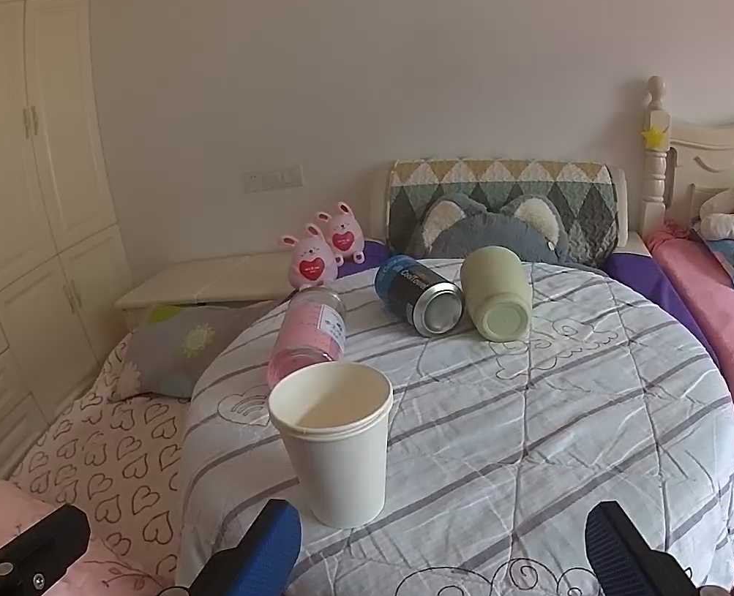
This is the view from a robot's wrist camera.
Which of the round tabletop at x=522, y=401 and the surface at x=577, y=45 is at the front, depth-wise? The round tabletop at x=522, y=401.
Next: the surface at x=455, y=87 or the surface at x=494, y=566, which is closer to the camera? The surface at x=494, y=566.
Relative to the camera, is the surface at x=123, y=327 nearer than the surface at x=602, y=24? No.
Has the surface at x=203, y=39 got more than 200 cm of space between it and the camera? No.
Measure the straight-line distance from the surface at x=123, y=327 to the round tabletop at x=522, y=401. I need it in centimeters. ~214.2 cm.
